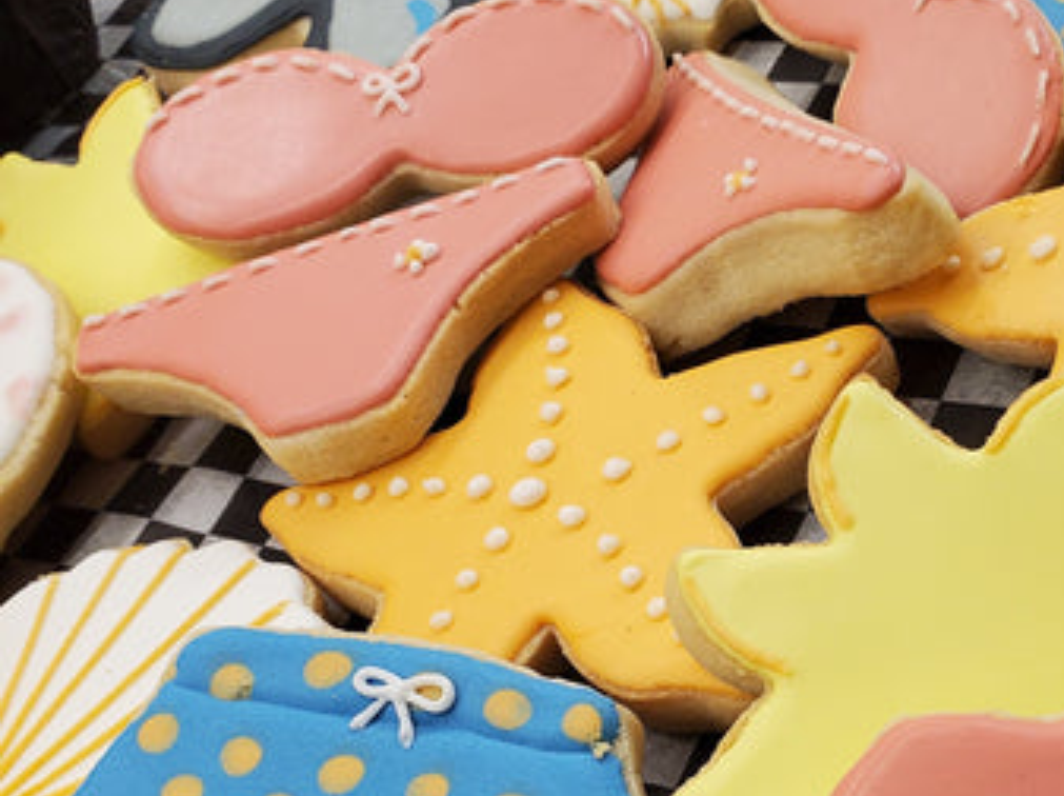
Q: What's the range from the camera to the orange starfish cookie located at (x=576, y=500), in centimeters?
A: Around 37.4 cm.
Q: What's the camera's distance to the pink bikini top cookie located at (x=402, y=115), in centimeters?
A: Around 41.6 cm.
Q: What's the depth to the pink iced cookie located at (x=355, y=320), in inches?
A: Around 15.4 in.
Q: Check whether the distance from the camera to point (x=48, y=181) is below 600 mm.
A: Yes.
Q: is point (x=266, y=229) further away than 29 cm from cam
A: Yes.
